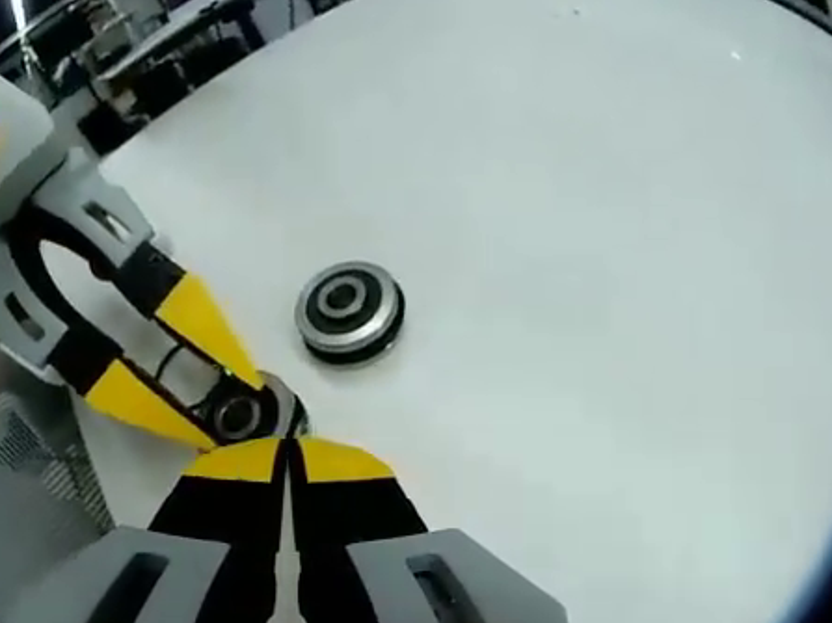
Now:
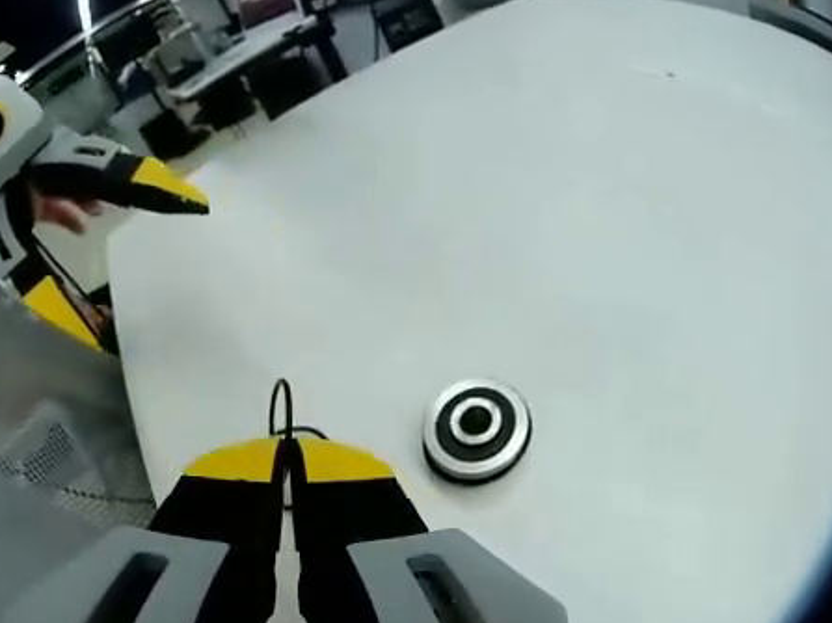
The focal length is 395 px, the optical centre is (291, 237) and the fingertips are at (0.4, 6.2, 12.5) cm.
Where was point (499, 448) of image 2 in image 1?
[365, 320]
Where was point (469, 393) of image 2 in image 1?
[338, 274]
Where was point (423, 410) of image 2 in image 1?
[297, 297]
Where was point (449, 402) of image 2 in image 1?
[319, 285]
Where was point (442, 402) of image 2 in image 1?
[313, 287]
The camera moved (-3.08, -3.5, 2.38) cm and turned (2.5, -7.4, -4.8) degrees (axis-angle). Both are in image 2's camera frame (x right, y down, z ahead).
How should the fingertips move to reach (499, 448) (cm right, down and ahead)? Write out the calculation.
Match in image 1: (365, 320)
Lens distortion: too large to triangulate
Depth ≈ 10.9 cm
Right of the camera ≈ 7.3 cm
Down from the camera ≈ 7.4 cm
Offset = (right, down, depth) - fingertips = (7.3, 7.4, 10.9) - (0.4, 6.2, 12.5) = (6.9, 1.2, -1.6) cm
Between the fingers? no
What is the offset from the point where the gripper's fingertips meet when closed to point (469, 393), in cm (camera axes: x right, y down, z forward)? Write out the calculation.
Match in image 1: (338, 274)
Lens distortion: too large to triangulate
Depth ≈ 13.1 cm
Right of the camera ≈ 6.8 cm
Down from the camera ≈ 6.0 cm
Offset = (right, down, depth) - fingertips = (6.8, 6.0, 13.1) - (0.4, 6.2, 12.5) = (6.4, -0.2, 0.6) cm
Between the fingers? no
